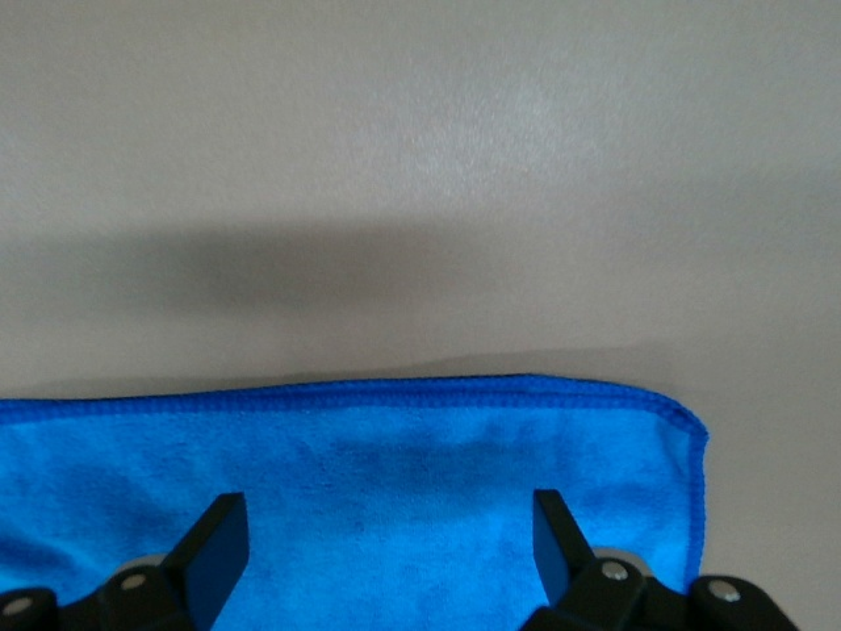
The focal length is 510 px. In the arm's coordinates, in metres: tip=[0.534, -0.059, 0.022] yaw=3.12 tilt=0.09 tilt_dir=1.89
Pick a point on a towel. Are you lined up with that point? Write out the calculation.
Towel: at (389, 487)
Spot straight below the gripper: (391, 468)
Error right in the picture ≈ -0.001 m
Error up in the picture ≈ -0.008 m
Picture right, in the arm's axes = (cos(yaw), sin(yaw)) = (cos(3.12), sin(3.12)) = (-1.000, 0.022)
Picture up, in the arm's axes = (-sin(yaw), cos(yaw)) = (-0.022, -1.000)
Move = error right × picture right + error up × picture up = -0.001 × (-1.000, 0.022) + (-0.008) × (-0.022, -1.000) = (0.001, 0.008) m
Goal = tip + move = (0.534, -0.059) + (0.001, 0.008) = (0.535, -0.051) m
Length of the move = √(0.001² + 0.008²) = 0.008 m
Lined up (within 0.02 m)? 0.008 < 0.02, so yes
